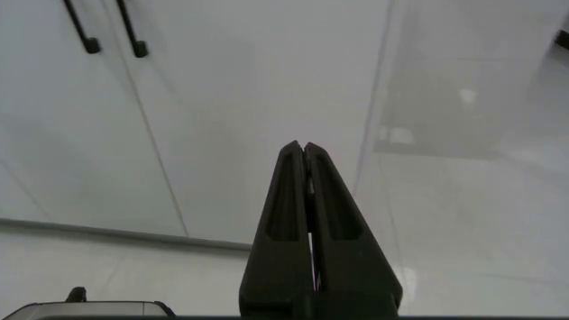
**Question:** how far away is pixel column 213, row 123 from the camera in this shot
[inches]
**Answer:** 19.3

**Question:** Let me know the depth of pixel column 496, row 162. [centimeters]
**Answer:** 104.3

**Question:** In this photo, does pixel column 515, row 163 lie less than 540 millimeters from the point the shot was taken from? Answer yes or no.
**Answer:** No.

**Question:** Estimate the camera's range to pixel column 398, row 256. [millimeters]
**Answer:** 800

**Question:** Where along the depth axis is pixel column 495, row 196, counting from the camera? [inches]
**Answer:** 37.0

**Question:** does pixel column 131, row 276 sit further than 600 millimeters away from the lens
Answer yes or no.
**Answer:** Yes.

